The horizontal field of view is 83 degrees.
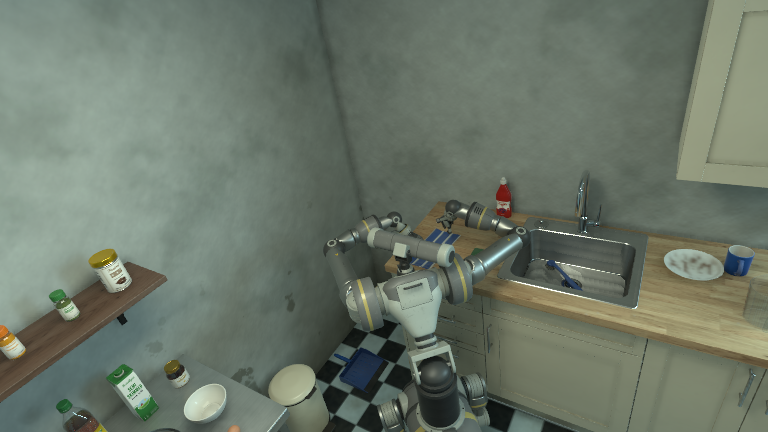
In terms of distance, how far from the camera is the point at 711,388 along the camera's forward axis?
1574 mm

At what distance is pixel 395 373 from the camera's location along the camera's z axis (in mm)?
2644

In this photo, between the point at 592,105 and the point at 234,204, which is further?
the point at 234,204

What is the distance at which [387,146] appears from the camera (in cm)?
249.6

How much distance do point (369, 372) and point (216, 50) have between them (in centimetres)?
197.3

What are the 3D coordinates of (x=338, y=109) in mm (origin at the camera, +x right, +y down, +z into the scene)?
(-266, -622, 2523)

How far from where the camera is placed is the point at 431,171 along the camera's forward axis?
242.9 centimetres

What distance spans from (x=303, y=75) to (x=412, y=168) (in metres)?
0.778

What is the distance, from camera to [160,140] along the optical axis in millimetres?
1649

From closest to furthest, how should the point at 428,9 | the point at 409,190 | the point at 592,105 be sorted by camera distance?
the point at 592,105
the point at 428,9
the point at 409,190

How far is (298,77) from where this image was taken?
7.257ft

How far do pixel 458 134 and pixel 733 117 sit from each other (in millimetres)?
1133

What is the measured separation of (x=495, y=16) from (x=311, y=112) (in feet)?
3.412

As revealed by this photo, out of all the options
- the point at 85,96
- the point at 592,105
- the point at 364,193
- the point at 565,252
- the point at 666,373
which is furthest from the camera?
the point at 364,193

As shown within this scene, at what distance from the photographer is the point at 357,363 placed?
2752 millimetres

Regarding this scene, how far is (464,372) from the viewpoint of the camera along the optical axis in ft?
7.527

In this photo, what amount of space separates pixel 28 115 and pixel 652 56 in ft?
6.944

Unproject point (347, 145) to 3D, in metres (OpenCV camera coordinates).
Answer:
(-0.224, -0.432, 2.648)

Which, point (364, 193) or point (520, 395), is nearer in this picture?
point (520, 395)

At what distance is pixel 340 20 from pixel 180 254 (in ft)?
4.548

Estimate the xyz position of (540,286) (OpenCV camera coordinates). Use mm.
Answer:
(648, 292, 1790)

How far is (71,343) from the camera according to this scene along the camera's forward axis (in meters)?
1.268
